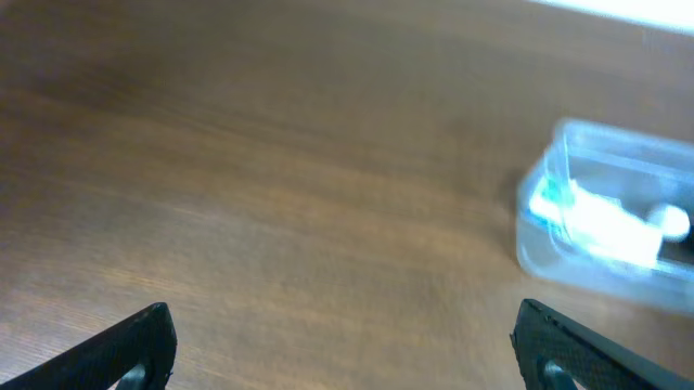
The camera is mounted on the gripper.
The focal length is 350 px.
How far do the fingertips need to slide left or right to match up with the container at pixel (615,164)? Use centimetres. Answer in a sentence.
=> I need to move sideways to line up with the container at pixel (615,164), and the move is 27.2 centimetres right.
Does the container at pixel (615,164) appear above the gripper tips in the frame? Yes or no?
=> Yes.
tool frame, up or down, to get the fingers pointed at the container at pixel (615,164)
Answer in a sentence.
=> In the gripper's own frame, pointing straight at the container at pixel (615,164) requires the gripper to move down.
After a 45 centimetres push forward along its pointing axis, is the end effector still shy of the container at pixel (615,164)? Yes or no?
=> no
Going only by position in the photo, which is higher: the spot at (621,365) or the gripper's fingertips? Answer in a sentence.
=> In the photo, the gripper's fingertips appear higher than the spot at (621,365).
